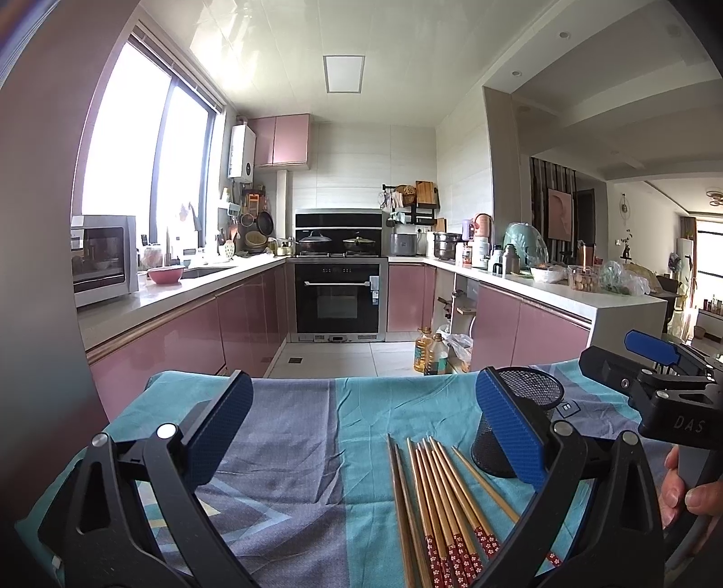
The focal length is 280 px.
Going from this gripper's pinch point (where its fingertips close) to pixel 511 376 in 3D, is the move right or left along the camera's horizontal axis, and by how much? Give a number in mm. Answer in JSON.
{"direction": "right", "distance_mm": 166}

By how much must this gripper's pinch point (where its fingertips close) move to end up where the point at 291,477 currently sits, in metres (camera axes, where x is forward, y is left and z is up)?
(0.098, 0.073, -0.152)

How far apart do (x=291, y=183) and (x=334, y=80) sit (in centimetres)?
124.9

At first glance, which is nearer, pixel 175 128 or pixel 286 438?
pixel 286 438

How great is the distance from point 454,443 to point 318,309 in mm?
2251

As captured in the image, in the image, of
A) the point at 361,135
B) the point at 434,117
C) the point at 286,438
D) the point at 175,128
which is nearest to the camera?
the point at 286,438

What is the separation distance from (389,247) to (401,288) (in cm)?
56.3

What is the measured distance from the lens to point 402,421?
333mm

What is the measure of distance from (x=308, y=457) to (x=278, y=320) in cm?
199.5

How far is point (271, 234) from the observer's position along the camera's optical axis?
2.78 metres

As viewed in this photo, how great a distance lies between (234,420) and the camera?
0.298 feet

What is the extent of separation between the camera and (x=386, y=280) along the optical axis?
8.031 feet

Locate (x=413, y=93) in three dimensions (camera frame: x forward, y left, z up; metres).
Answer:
(1.949, -0.432, 1.736)

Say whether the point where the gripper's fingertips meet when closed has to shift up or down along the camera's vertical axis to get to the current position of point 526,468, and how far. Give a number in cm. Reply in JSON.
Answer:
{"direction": "down", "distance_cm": 2.2}

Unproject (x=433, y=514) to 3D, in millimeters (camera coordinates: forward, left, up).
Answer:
(181, -61, -194)

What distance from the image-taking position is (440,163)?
8.891 feet

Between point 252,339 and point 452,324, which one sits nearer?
point 252,339

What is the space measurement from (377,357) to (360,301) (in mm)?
524

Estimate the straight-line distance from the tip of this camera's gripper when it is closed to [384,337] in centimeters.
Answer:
247.3

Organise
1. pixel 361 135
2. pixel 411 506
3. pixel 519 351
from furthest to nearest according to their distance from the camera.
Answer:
pixel 361 135, pixel 519 351, pixel 411 506

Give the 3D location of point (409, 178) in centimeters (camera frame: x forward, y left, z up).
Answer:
(283.9, -49.6, 124.0)

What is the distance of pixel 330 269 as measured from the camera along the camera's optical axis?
94.88 inches

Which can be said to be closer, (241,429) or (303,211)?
(241,429)

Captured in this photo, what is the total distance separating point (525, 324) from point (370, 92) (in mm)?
2198

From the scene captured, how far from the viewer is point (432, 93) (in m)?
1.92

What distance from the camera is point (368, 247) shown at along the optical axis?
8.496 feet

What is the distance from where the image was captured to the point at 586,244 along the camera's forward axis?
99.8 centimetres
